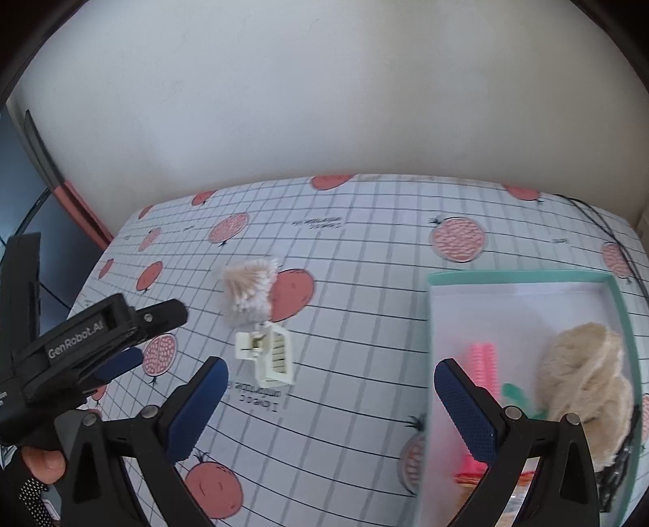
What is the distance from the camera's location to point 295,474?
0.156 metres

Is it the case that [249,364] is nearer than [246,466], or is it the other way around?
[246,466]

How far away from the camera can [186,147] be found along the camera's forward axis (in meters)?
0.459

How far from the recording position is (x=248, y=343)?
0.186 m

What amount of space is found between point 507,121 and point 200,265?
50.9 cm

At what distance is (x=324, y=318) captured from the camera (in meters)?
0.233

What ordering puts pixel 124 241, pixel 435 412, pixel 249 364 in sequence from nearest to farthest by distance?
1. pixel 435 412
2. pixel 249 364
3. pixel 124 241

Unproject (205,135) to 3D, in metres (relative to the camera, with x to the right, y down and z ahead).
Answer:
(-0.268, -0.327, 0.422)

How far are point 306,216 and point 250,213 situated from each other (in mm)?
105

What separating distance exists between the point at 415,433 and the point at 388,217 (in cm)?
23.4

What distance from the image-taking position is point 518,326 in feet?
0.562

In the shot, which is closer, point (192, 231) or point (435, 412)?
point (435, 412)

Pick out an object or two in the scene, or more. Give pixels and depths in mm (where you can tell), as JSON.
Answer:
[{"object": "pink comb", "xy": [483, 361], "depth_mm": 148}, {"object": "black cable", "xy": [609, 231]}, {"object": "teal-rimmed tray", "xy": [523, 276], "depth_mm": 174}]

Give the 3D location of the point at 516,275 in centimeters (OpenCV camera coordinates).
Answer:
(16.6, -0.9, 17.5)

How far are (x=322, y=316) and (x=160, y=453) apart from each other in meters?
0.194

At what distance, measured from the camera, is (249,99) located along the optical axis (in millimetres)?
340

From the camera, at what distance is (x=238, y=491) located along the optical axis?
15.2 cm

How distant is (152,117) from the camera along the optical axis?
39.2cm
